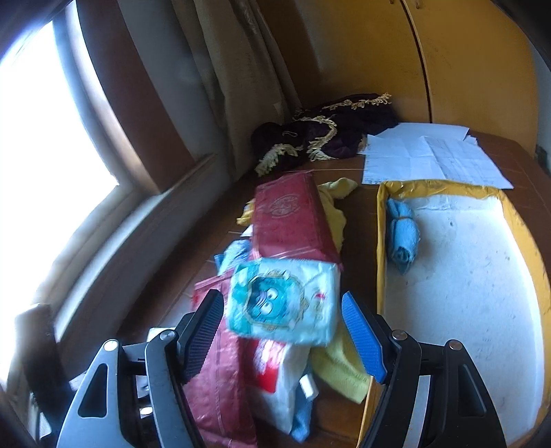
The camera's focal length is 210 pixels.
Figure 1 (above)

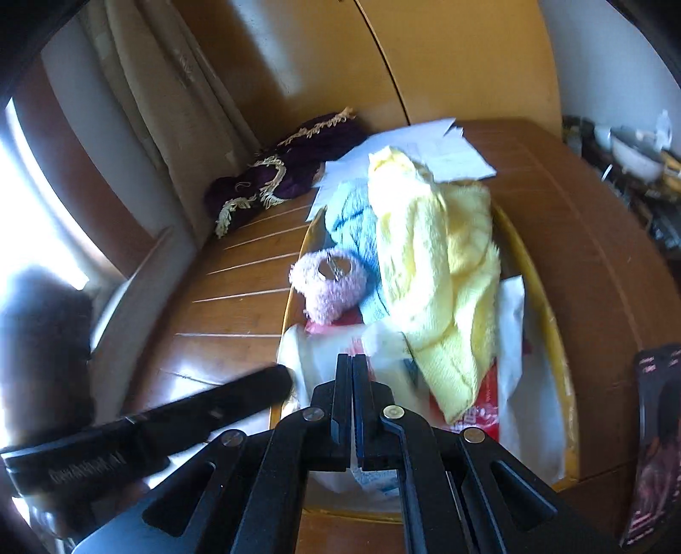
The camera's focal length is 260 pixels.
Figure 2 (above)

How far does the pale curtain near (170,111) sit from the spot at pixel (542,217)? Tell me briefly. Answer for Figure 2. It's about 653 mm.
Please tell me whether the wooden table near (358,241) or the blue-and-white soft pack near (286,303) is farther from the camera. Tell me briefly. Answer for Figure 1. The wooden table is further.
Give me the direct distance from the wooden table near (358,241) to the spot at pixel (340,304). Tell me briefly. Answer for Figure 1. About 135 mm apart.
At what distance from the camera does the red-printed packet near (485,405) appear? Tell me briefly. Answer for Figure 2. It's 105 mm away.
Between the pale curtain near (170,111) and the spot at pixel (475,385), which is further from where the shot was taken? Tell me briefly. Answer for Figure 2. The pale curtain near (170,111) is further away.
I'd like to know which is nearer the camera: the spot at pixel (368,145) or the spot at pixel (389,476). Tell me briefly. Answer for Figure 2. The spot at pixel (389,476) is nearer.
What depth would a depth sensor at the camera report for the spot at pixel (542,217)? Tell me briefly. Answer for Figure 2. 220 mm.
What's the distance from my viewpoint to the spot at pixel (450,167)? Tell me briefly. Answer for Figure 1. Roughly 274 mm from the viewpoint.
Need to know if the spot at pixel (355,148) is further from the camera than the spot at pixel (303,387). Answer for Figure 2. yes
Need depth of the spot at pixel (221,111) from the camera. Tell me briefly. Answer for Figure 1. 407 mm from the camera.
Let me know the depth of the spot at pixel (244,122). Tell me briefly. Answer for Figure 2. The camera is 560 mm from the spot at pixel (244,122).
